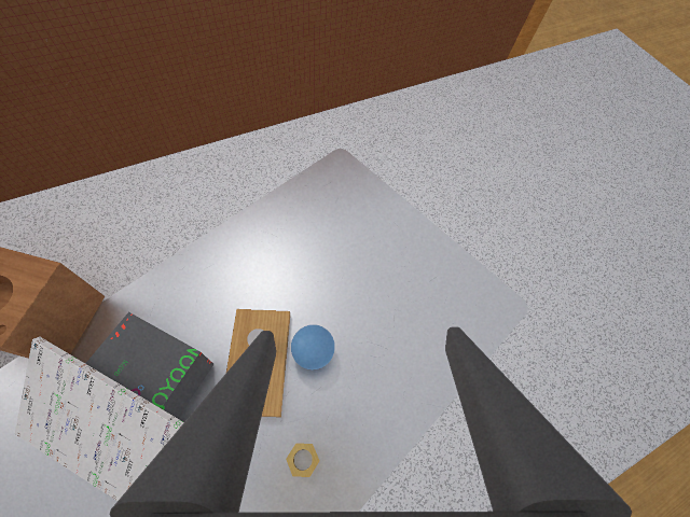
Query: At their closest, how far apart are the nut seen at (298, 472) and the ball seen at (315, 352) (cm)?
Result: ~6 centimetres
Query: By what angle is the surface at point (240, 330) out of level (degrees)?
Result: ~0°
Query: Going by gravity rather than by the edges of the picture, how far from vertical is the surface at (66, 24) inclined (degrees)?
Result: ~0°
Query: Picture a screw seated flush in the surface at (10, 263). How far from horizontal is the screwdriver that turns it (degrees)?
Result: ~90°
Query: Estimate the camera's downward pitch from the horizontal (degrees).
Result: ~62°
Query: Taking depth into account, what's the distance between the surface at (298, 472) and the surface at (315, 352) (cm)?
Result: ~10 centimetres
